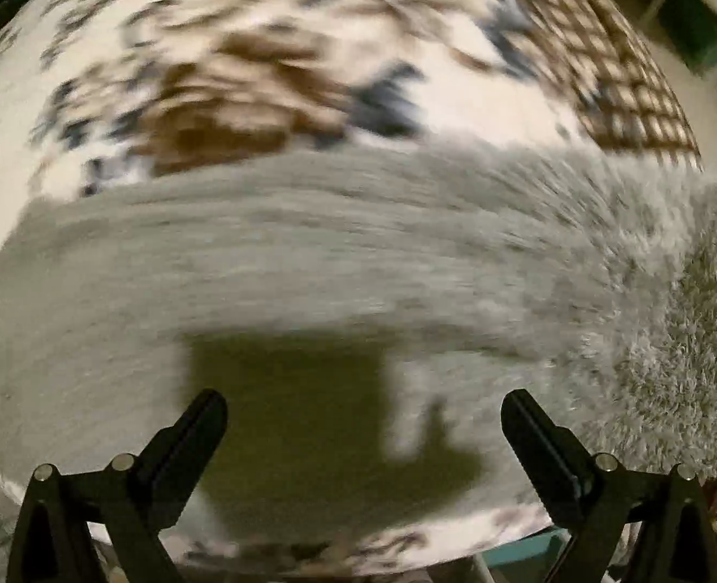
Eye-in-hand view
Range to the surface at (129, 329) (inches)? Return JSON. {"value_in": 7.4}
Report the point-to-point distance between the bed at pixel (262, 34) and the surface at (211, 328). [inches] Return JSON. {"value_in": 8.1}
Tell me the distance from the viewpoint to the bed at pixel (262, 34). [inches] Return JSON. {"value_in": 7.0}
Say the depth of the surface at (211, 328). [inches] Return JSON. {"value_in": 7.2}
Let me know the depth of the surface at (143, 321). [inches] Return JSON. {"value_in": 7.3}
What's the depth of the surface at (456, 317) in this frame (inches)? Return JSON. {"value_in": 6.9}
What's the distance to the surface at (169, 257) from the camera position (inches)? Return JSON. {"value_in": 7.3}
